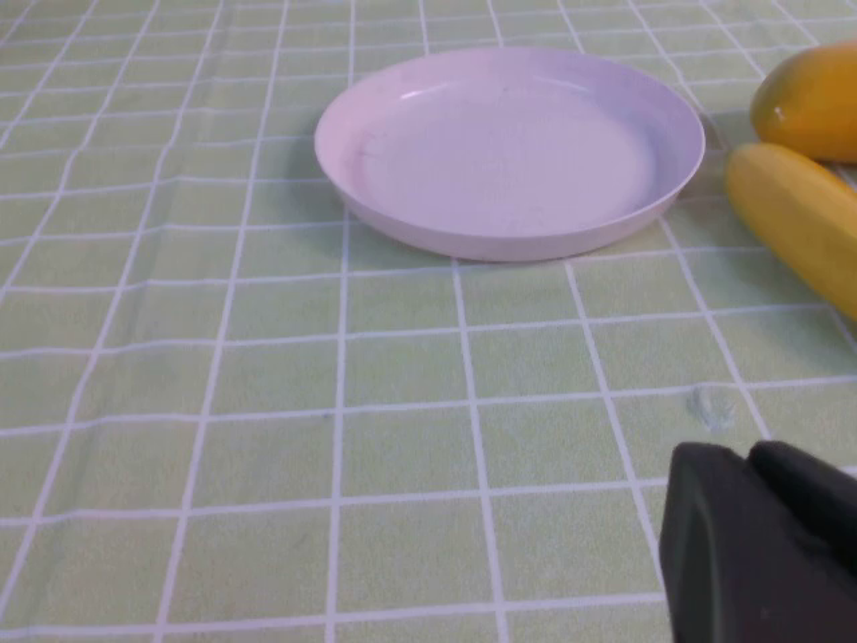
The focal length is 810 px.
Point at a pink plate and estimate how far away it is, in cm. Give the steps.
Location: (509, 146)
Edges: (315, 154), (703, 154)
Span in the image = 703 - 315 = 388 px
Physical span ≈ 18.2 cm
Depth = focal length · physical span / span in the image = 810 · 18.2 / 388 = 38.0 cm
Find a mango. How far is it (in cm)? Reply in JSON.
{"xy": [812, 102], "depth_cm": 36.7}
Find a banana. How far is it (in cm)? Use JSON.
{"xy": [802, 213], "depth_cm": 31.8}
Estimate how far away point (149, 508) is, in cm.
26.3
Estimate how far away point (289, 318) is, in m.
0.331
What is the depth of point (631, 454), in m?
0.269
